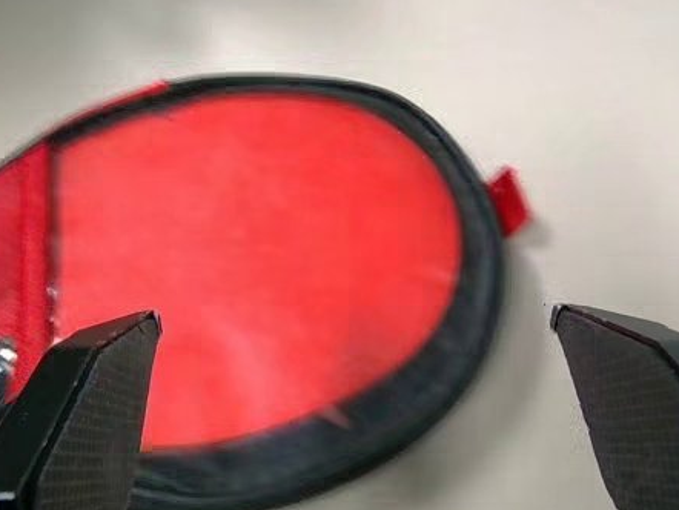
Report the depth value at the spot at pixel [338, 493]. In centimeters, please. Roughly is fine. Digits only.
17
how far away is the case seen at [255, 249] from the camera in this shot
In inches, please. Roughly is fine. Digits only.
8
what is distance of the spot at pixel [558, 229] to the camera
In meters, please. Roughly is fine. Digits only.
0.22
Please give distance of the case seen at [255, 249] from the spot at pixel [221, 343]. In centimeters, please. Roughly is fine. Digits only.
4
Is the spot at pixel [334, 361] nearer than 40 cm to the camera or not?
yes
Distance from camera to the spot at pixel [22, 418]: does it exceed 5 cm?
yes
